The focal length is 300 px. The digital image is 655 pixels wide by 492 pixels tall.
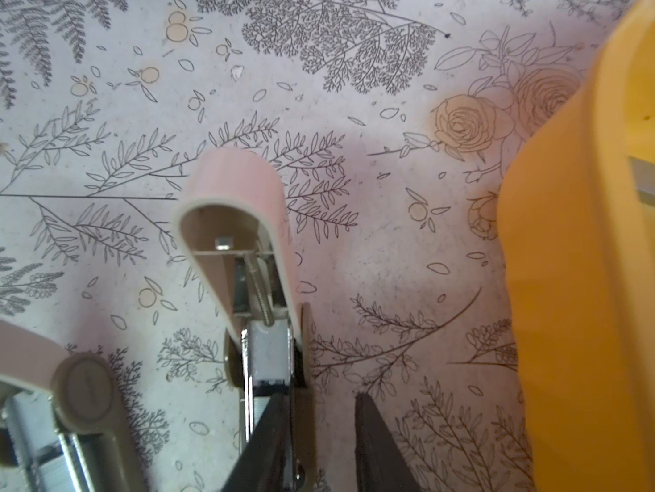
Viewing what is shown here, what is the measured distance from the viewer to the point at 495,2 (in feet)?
0.47

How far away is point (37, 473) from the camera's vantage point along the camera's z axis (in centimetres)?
9.6

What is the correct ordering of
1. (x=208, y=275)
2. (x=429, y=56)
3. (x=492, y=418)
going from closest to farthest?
(x=208, y=275) → (x=492, y=418) → (x=429, y=56)

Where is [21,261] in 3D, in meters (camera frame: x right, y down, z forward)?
(-0.131, 0.006, 0.126)

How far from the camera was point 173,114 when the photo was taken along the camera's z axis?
5.34 inches

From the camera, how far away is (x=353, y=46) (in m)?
0.14

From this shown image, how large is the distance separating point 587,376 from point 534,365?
0.03 m

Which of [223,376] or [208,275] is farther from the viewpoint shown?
[223,376]

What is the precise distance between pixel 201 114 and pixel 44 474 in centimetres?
13.6

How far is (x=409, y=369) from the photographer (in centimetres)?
11.8

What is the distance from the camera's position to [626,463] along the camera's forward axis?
6.3 cm

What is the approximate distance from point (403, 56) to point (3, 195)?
0.626ft

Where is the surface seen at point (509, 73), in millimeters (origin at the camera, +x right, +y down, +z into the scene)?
(83, -74, 138)

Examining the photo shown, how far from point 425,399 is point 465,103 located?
11.9cm

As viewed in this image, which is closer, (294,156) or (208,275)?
(208,275)

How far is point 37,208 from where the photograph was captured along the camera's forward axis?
129 millimetres

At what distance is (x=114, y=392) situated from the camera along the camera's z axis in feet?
0.37

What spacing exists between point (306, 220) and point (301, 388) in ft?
0.20

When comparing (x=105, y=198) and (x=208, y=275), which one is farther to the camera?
(x=105, y=198)

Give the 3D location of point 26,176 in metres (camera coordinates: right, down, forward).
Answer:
(-0.136, -0.029, 0.132)

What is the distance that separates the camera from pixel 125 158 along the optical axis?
13.2 cm

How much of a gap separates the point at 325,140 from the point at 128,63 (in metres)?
0.10

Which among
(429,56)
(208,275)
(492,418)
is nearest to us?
(208,275)
